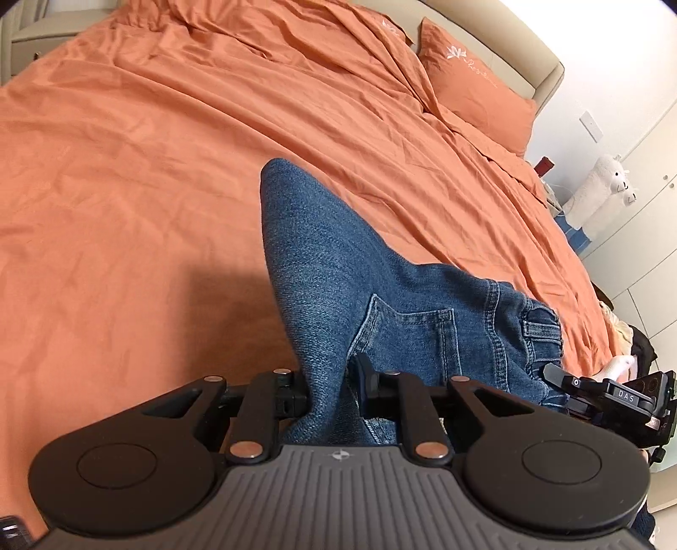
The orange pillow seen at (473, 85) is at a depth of 96 centimetres.
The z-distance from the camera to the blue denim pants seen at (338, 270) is 14 centimetres.
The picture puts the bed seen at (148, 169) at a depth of 30 centimetres.
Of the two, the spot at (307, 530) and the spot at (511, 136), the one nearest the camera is the spot at (307, 530).
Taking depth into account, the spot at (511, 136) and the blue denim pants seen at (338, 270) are 136 centimetres apart.
